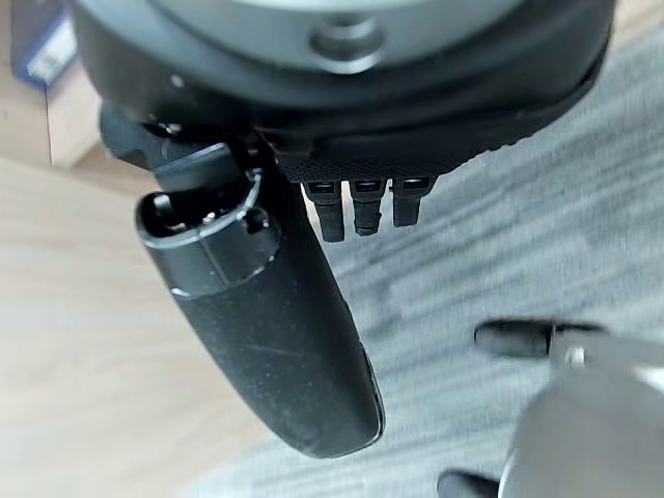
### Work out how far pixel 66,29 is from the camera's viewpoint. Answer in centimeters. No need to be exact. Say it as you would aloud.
Thirty-five centimetres

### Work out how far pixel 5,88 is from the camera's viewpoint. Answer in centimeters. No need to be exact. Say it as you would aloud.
Thirty-eight centimetres

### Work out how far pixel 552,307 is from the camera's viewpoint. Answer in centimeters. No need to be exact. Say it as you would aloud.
Fifty-one centimetres

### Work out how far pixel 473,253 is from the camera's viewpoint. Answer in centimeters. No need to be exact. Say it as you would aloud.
Fifty-seven centimetres

